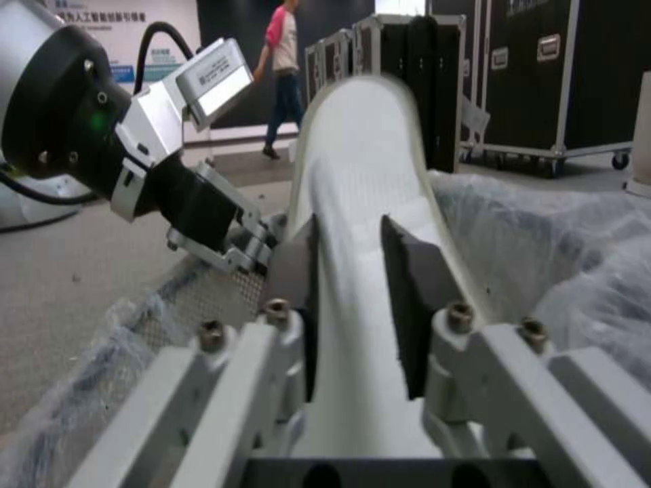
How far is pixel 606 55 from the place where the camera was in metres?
2.06

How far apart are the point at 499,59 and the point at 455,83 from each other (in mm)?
1149

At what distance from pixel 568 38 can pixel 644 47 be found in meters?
0.64

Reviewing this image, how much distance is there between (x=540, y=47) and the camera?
6.939 feet

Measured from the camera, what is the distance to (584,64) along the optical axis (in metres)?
2.02

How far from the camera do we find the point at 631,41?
2.08 m

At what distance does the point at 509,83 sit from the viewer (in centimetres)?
235.5

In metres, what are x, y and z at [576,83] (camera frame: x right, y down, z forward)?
(1.591, -0.765, 2.038)

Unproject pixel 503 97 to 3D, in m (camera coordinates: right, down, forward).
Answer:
(1.329, -0.820, 2.419)

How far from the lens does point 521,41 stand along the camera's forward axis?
7.312 ft

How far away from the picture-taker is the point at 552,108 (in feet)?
6.88

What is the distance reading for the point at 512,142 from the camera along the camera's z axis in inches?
95.13

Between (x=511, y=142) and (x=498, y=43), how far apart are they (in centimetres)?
55.2

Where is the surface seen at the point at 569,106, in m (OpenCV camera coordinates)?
(1.569, -0.660, 2.066)

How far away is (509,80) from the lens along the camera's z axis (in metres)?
2.35
